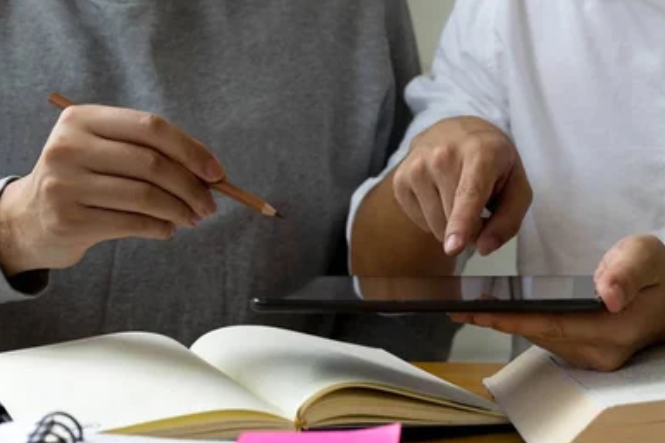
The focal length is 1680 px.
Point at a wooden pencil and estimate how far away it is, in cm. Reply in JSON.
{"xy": [212, 185], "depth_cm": 115.5}
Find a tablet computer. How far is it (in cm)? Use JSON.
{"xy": [436, 297], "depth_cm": 107.1}
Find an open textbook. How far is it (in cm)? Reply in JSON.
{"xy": [226, 383], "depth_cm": 107.2}
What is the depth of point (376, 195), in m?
1.414
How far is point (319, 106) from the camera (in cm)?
153.1
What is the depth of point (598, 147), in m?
1.465
